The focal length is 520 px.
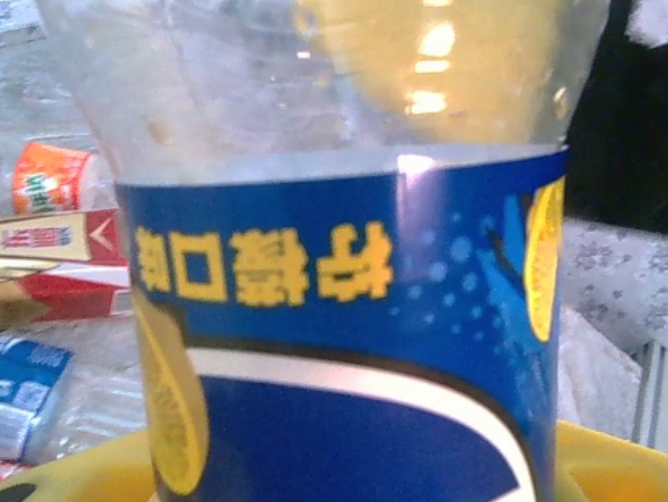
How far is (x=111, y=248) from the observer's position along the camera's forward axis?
0.347m

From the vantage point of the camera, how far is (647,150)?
0.354 ft

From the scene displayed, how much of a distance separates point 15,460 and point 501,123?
313 mm

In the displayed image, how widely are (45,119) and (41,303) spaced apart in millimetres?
209

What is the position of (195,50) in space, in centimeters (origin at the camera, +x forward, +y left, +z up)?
(5.7, 1.5, 2.2)

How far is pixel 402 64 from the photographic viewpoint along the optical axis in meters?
0.054

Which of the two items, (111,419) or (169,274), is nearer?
(169,274)

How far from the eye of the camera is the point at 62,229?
0.340 metres

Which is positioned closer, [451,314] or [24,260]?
[451,314]

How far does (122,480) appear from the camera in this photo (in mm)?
73

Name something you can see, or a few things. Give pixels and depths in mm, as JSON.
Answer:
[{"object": "blue label", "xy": [347, 317], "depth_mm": 47}]

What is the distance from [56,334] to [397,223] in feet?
1.243

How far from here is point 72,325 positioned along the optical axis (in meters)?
0.373

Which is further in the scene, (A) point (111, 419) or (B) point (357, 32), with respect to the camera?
(A) point (111, 419)

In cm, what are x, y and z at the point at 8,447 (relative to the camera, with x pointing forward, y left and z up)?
(27.6, 16.6, -10.0)

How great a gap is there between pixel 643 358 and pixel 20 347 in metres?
0.660

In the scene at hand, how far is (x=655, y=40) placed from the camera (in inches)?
19.04

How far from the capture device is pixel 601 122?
0.113 m
